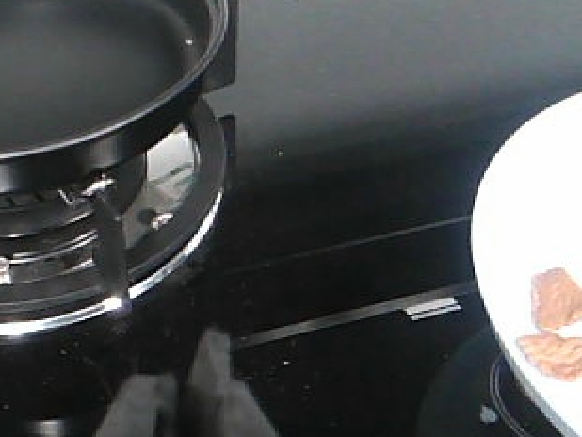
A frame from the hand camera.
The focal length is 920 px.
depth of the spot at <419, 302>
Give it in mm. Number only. 364
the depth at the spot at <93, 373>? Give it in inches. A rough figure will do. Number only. 13
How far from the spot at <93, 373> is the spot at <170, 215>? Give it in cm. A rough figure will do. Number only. 8
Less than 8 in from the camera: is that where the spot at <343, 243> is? no
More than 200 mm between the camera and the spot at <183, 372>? yes
